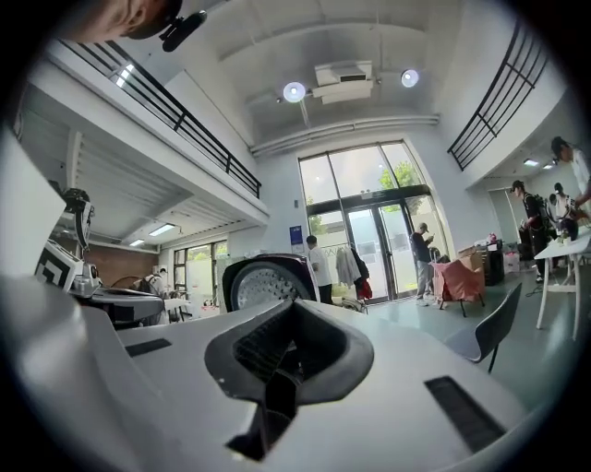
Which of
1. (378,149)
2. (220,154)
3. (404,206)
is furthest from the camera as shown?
(378,149)

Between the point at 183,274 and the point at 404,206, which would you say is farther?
the point at 183,274

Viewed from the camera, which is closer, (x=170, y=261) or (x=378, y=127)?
(x=378, y=127)

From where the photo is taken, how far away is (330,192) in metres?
3.622

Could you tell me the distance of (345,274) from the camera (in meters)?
2.665

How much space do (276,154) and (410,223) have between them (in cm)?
430.5

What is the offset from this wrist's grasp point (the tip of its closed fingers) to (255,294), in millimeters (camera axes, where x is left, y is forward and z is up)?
(95, 224, -102)

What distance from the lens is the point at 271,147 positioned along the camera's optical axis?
376.2 centimetres

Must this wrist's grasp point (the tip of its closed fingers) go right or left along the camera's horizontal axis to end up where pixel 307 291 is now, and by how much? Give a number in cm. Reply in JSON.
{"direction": "right", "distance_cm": 3.0}

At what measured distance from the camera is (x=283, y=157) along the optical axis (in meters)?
3.992

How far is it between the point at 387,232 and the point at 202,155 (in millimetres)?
3980

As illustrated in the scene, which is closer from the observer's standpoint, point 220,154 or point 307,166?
point 220,154

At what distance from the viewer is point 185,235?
421.2cm

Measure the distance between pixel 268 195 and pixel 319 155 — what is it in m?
2.050

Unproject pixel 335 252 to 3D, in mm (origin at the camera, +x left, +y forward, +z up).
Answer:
(-933, 3182, -439)

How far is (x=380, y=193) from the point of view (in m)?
3.230

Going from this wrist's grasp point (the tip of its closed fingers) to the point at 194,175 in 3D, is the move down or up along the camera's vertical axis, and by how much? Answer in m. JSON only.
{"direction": "up", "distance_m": 0.831}

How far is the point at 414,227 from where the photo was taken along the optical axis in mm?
2870

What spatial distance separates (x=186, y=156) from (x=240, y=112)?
2952 millimetres

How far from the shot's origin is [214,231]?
13.015 feet

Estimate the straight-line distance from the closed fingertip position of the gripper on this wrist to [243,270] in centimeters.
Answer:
26.6

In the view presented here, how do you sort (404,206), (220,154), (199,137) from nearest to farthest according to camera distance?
(199,137) < (220,154) < (404,206)

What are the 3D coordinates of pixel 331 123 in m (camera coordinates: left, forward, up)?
(-1.098, 3.526, 3.358)

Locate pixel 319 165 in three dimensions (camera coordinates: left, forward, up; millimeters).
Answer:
(-720, 3888, 2026)

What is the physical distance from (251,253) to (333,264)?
1961mm

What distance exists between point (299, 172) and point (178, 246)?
5327 mm

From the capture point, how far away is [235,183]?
7.712 feet
